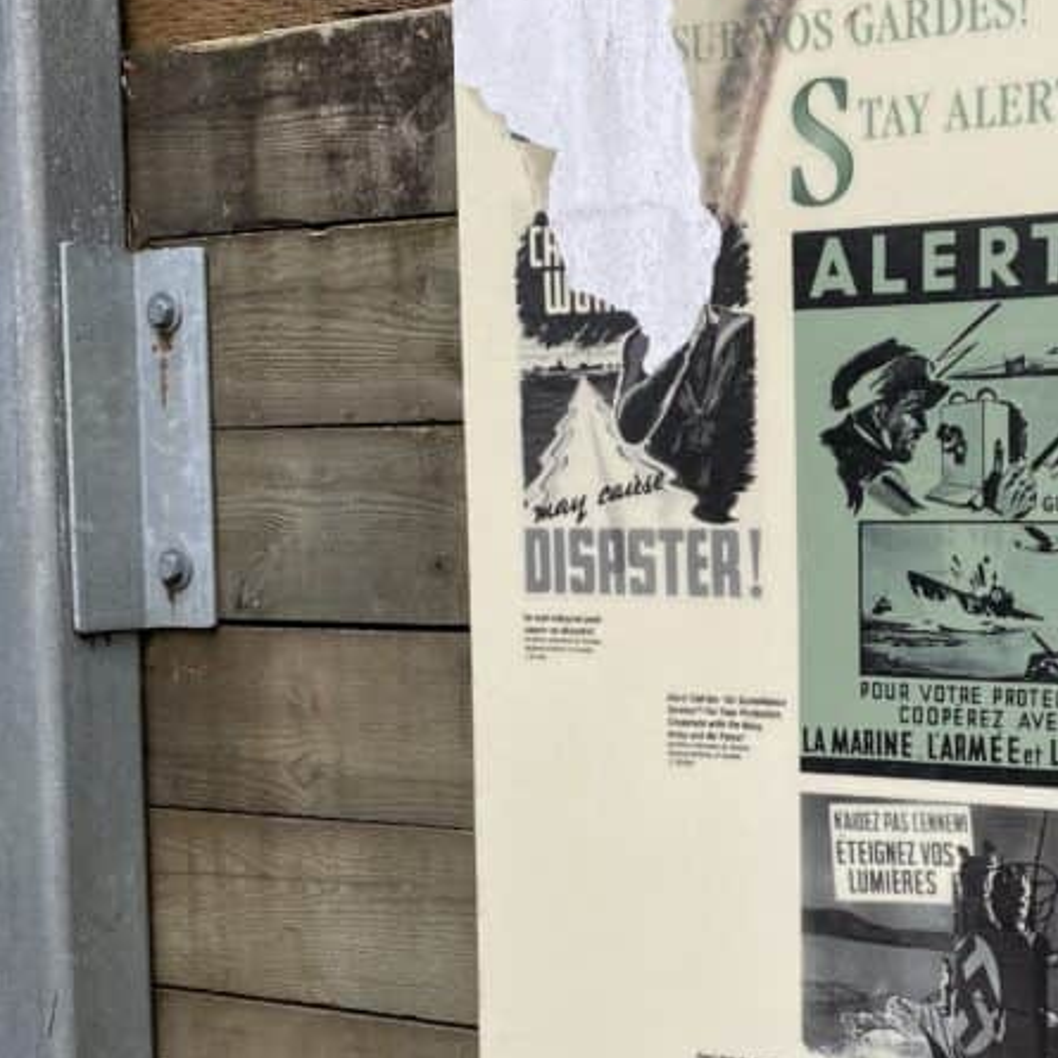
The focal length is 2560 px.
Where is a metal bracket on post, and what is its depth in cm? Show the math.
Location: (139, 436)
Edge pixels: (134, 255), (143, 626)
Apparent span = √((143 - 134)² + (626 - 255)²) = 371 px
Real span ≈ 30.8 cm
Distance from the camera = focal length × real span / apparent span = 2560 × 30.8 / 371 = 212.5 cm
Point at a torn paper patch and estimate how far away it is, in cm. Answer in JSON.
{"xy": [600, 117], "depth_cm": 189.9}
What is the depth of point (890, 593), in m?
1.820
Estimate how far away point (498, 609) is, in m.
1.963
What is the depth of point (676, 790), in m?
1.904
